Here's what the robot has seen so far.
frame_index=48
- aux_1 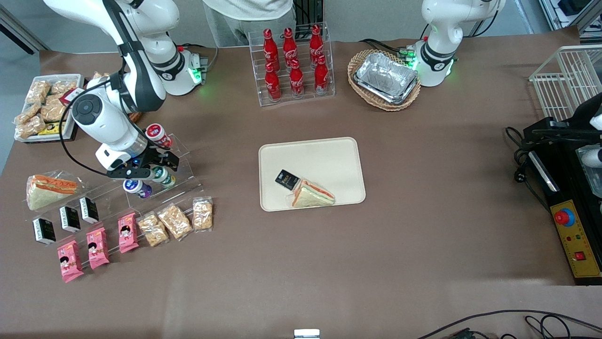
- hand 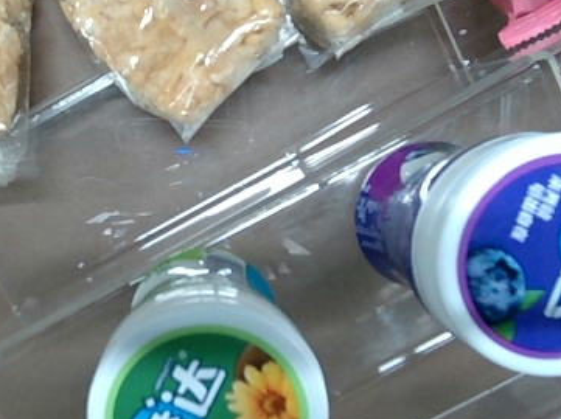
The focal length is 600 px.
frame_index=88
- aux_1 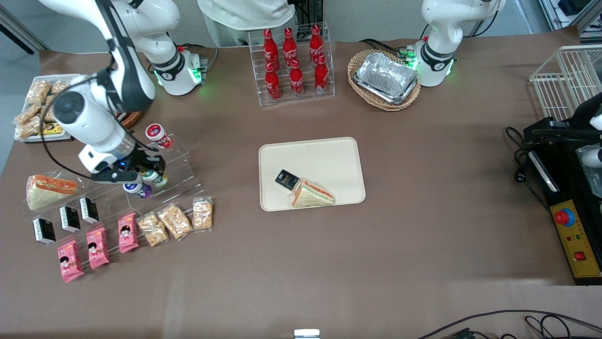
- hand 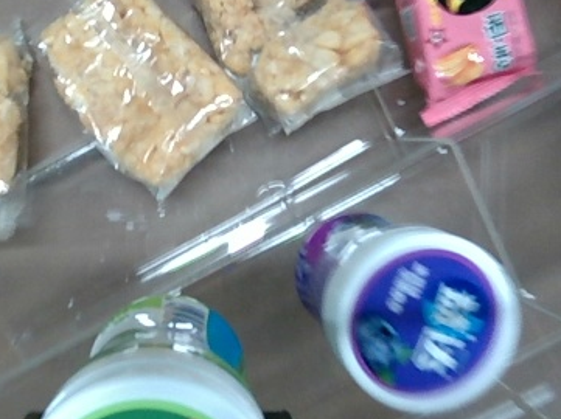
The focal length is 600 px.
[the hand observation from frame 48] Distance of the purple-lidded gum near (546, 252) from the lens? 5.4 in
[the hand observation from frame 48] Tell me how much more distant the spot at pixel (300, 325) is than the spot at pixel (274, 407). 6.9 in
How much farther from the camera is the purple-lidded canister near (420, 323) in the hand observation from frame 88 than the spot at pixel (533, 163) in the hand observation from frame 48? 1.8 in
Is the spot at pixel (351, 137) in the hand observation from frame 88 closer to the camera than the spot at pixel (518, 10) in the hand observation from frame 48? No
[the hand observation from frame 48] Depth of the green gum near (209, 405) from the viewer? 5.1 in
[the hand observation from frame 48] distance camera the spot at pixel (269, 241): 11.8 in
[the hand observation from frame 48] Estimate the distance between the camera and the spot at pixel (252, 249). 11.8 in
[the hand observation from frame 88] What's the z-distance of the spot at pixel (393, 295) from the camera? 7.1 in
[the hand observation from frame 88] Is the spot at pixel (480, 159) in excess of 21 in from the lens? No
